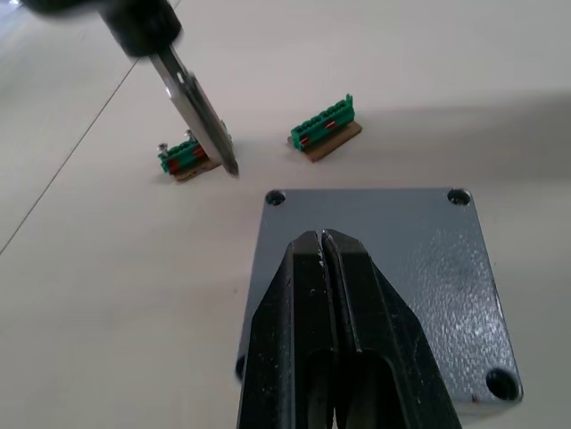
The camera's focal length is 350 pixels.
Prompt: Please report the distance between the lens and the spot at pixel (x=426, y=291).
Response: About 10.4 centimetres

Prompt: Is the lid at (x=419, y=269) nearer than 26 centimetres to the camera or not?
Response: Yep

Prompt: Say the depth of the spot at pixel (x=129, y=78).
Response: About 32.0 centimetres

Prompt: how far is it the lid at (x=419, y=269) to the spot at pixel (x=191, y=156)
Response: About 16.8 centimetres

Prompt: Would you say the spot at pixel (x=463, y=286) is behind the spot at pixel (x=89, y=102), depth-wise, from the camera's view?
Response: Nope

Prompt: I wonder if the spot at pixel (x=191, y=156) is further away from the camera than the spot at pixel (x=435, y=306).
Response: Yep

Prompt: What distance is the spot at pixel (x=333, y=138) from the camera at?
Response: About 22.8 centimetres

